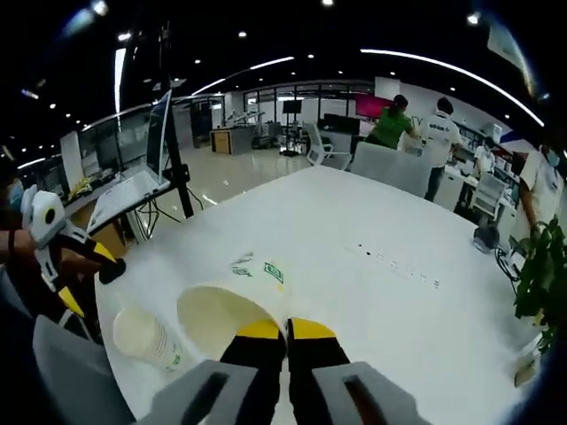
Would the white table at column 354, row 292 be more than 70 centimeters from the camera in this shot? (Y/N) N
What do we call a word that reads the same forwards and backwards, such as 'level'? A word that reads the same in both directions is called a palindrome.
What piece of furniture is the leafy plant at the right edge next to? The leafy plant is next to the large white table.
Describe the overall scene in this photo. A wide-angle view shows a gripper with black and yellow fingers working over a white table with pale cups on it. Behind it is an open office with a dark ceiling, bright strip lights, desks and chairs. Several people are standing in the background, including one in a green top.
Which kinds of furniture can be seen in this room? Tables, desks and chairs.
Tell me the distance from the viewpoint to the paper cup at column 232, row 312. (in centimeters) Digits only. 9.0
